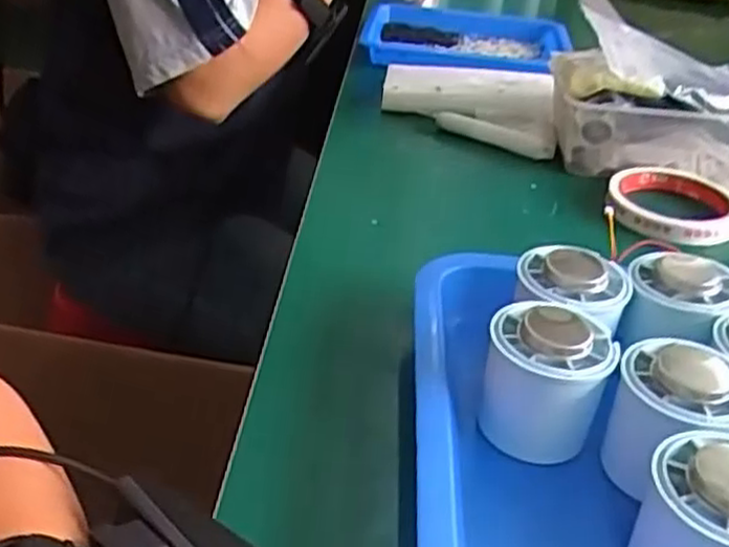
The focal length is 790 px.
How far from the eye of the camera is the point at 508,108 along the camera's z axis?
0.671 meters

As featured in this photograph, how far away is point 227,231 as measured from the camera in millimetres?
848

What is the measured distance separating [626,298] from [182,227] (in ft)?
1.876

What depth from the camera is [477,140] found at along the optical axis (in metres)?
0.666

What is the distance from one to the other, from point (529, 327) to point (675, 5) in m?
1.004

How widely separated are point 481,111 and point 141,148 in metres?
0.344

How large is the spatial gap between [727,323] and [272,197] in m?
0.530

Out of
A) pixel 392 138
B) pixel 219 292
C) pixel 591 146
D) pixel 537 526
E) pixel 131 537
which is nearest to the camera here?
pixel 131 537

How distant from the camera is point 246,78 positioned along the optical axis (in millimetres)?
691

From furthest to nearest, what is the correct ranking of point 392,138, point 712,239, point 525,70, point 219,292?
point 219,292
point 525,70
point 392,138
point 712,239

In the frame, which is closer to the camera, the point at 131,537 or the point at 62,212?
the point at 131,537

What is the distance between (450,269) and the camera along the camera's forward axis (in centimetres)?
43.3

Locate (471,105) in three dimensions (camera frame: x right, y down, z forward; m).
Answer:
(0.091, -0.142, 0.672)

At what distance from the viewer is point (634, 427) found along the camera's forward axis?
33.1 centimetres

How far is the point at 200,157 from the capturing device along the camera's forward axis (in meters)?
0.775

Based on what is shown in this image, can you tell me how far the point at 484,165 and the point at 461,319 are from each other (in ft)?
0.858

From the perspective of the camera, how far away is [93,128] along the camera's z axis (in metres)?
0.823

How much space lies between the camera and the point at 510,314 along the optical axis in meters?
0.356

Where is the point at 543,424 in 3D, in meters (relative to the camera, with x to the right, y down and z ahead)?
(0.077, 0.065, 0.343)

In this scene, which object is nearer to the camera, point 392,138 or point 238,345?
point 392,138

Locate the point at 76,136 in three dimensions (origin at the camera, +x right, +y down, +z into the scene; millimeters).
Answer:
(-309, -147, 853)

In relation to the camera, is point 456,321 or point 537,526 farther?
point 456,321

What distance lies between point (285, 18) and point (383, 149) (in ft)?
0.445
